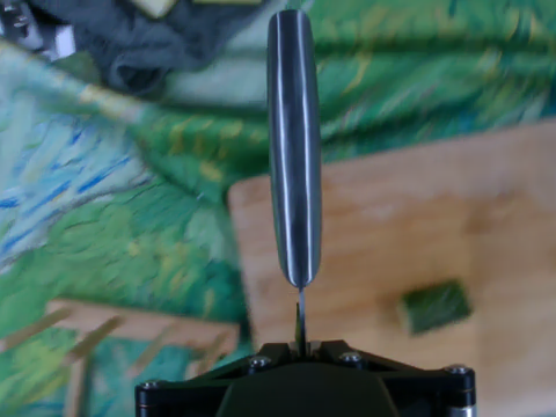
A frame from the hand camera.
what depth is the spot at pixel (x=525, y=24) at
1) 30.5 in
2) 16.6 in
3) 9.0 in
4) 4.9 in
2
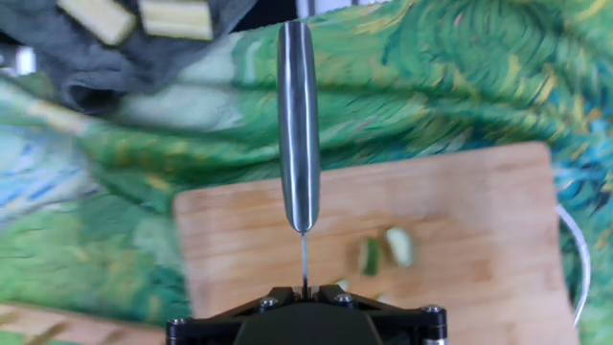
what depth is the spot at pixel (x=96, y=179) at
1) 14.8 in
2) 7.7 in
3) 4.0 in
1
